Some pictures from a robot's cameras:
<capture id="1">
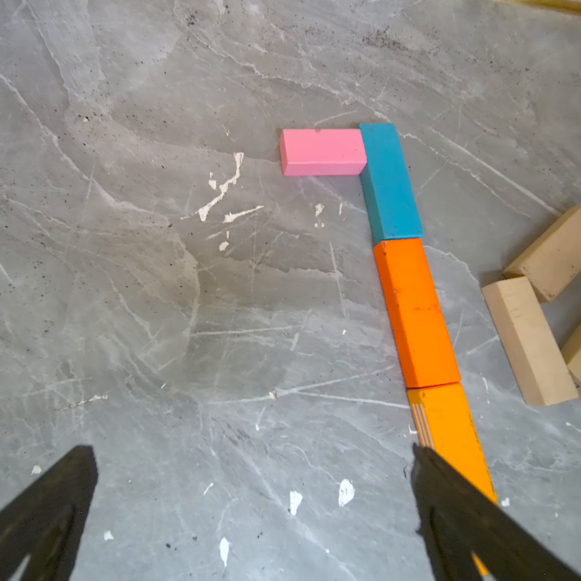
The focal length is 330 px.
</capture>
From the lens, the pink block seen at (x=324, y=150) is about 0.235m away.
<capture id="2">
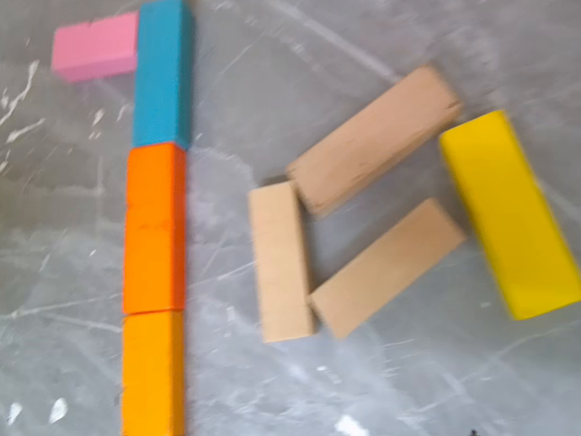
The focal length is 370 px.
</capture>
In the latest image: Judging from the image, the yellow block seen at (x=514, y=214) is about 0.091m long.
